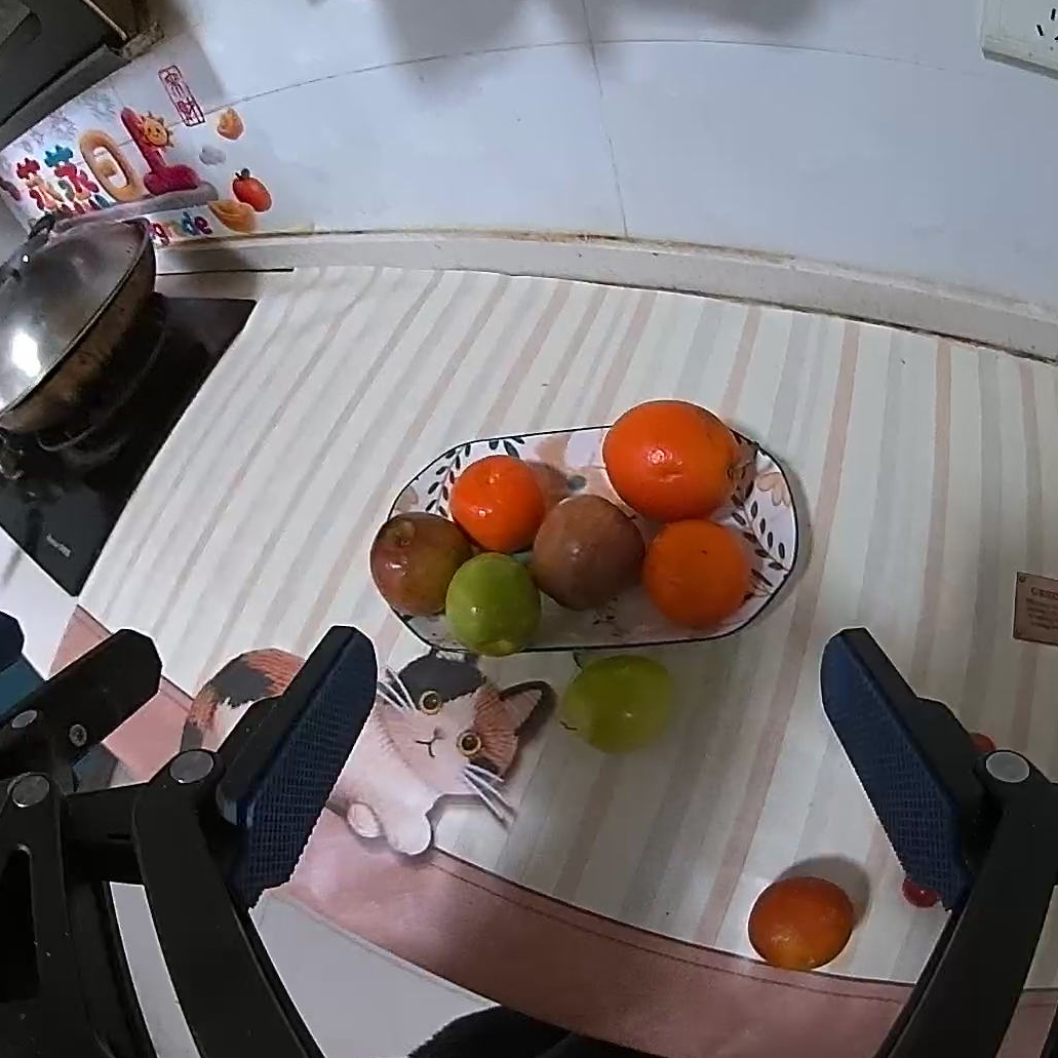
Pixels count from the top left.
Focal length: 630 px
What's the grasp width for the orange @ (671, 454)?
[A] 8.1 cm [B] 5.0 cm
A
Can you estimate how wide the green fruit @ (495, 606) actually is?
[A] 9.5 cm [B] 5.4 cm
B
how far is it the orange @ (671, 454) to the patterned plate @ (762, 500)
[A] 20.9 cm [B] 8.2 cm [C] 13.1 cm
B
